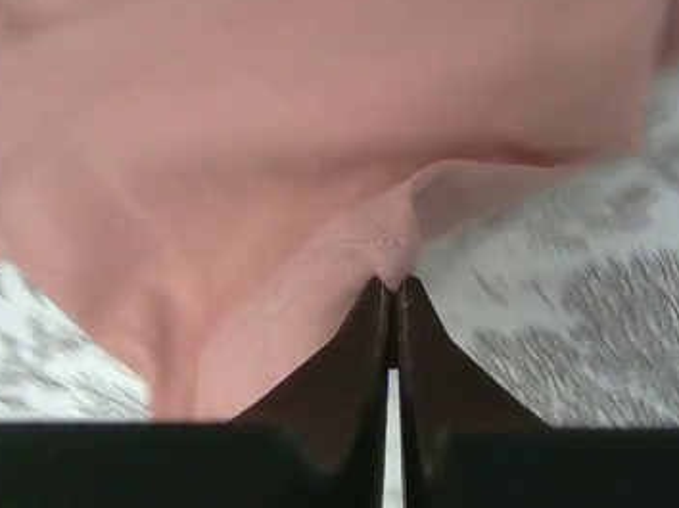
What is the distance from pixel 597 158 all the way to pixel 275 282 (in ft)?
0.325

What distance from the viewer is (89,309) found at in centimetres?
26.8

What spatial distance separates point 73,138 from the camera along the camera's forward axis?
237mm

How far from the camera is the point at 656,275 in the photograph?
199 millimetres

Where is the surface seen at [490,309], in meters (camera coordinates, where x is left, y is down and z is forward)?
(-0.045, 0.016, 0.224)

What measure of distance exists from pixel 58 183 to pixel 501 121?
14.4cm

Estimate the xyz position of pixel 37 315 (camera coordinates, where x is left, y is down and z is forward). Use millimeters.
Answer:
(116, 23, 302)

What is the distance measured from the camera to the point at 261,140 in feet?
0.681

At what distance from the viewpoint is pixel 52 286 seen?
26.5cm

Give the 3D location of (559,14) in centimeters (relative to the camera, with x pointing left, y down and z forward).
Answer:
(-5.0, -5.5, 16.6)

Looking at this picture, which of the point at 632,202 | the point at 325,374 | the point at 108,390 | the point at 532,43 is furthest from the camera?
the point at 108,390

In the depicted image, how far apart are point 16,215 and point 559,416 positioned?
0.188 metres

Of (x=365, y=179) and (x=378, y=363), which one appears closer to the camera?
(x=378, y=363)

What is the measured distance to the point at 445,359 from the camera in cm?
10.0

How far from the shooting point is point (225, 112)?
0.208m

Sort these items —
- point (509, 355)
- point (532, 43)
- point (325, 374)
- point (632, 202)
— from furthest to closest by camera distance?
1. point (509, 355)
2. point (632, 202)
3. point (532, 43)
4. point (325, 374)

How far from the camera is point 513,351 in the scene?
0.227 metres

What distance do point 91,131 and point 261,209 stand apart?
0.058 meters

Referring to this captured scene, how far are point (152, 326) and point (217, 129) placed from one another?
86 millimetres

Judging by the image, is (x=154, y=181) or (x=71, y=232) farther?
(x=71, y=232)

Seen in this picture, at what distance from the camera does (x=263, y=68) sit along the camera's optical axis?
19.9 cm

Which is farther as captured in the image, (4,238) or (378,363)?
(4,238)

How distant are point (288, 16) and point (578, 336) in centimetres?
12.1
